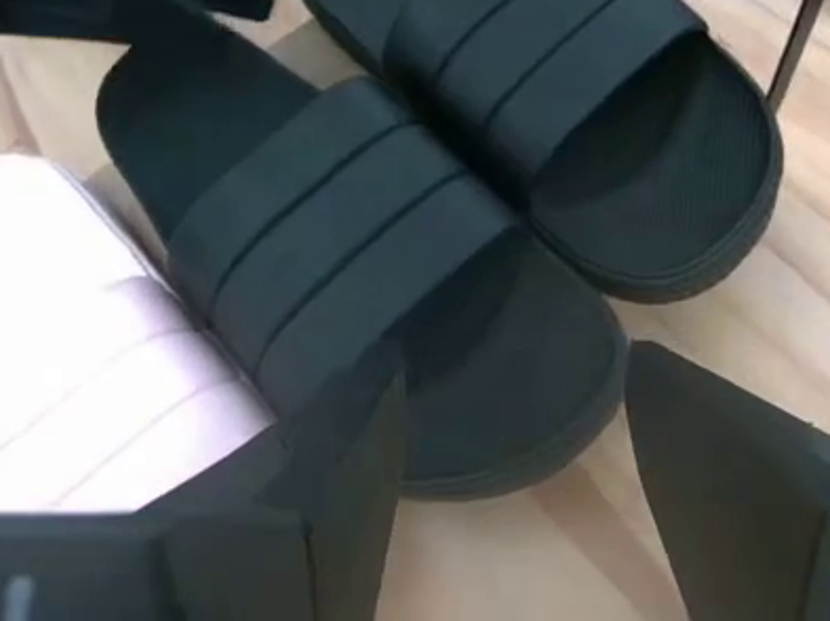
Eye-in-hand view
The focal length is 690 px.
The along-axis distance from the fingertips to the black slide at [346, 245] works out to 9 cm.
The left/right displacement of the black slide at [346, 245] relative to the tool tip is 4 cm to the left.
